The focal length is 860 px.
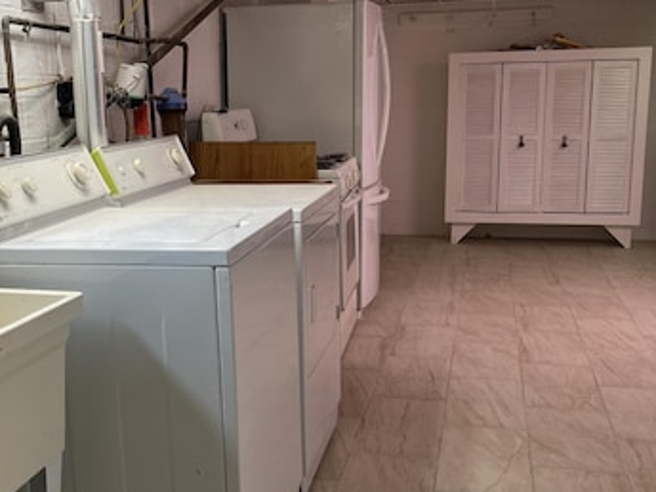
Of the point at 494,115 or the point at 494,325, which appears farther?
the point at 494,115

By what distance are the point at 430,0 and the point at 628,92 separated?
1700mm

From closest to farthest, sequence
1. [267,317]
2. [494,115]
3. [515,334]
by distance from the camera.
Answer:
1. [267,317]
2. [515,334]
3. [494,115]

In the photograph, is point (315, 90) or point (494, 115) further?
point (494, 115)

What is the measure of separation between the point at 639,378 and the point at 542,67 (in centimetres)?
365

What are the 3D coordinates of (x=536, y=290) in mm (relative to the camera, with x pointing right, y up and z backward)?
(1319, -287, -5631)

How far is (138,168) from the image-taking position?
2.86 metres

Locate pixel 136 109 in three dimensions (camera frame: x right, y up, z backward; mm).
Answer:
(-787, 559, -3500)

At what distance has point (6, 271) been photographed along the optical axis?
193 centimetres

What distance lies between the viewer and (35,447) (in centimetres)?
164

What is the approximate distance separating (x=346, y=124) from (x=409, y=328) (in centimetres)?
115

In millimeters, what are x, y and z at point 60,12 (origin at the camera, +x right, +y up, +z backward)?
(-902, 787, -2859)

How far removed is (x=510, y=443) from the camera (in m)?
3.19

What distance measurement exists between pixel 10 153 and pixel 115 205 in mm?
345

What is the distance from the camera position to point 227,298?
72.5 inches

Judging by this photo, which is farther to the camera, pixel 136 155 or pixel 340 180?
pixel 340 180

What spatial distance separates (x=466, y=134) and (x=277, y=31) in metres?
2.81

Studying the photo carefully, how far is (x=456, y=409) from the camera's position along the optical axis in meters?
3.54

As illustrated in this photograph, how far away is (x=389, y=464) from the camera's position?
3001mm

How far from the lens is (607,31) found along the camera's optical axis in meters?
7.34

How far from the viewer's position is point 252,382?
2036mm

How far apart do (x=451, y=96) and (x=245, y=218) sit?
510 cm

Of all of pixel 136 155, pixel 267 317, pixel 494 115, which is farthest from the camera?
pixel 494 115
